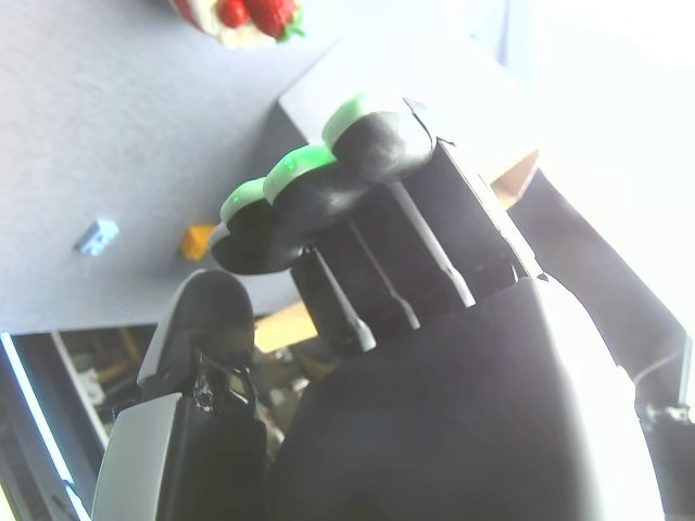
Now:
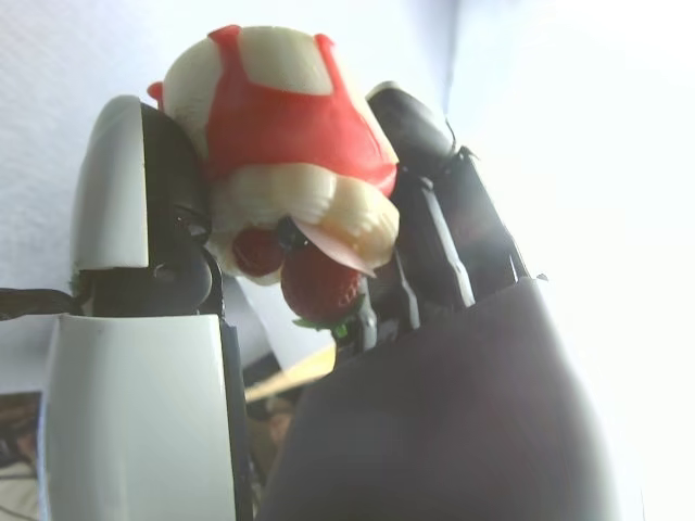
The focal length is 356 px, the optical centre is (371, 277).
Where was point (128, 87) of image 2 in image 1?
out of view
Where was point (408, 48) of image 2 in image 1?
out of view
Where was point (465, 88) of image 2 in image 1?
out of view
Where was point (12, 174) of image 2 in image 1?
[117, 63]
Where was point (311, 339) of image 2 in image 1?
hidden
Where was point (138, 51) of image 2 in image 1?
out of view
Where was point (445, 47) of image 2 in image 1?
out of view
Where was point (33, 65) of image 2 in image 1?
out of view
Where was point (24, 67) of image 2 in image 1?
out of view
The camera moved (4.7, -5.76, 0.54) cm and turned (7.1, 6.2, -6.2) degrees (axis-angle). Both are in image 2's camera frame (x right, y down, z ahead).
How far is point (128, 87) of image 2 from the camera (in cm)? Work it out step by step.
Match in image 1: out of view, so can't triangulate
Depth by eye ≈ 19.3 cm
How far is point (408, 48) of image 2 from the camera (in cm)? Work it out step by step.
Match in image 1: out of view, so can't triangulate
Depth by eye ≈ 28.2 cm
